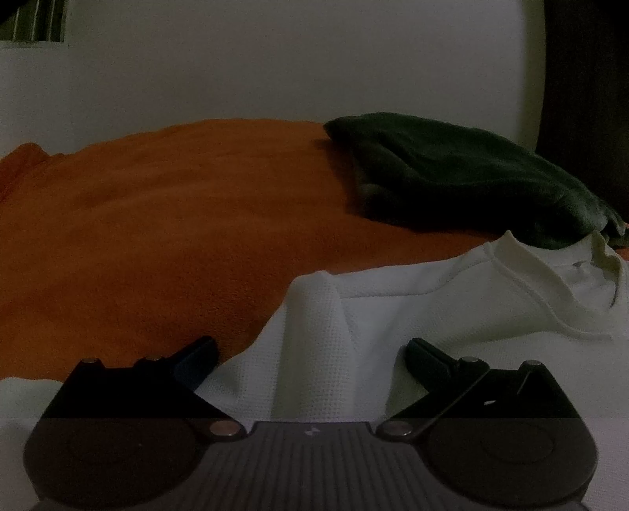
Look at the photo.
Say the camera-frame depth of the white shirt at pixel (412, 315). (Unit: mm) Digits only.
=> 155
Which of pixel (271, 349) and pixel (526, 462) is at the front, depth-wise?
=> pixel (526, 462)
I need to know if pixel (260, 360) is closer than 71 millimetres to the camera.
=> no
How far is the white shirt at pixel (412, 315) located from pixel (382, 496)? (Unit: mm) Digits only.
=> 124
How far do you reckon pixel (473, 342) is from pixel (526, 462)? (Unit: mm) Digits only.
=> 113
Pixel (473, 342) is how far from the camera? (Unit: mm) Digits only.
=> 143
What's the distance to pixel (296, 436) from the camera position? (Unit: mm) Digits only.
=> 59
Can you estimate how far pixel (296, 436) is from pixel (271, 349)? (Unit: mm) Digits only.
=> 69
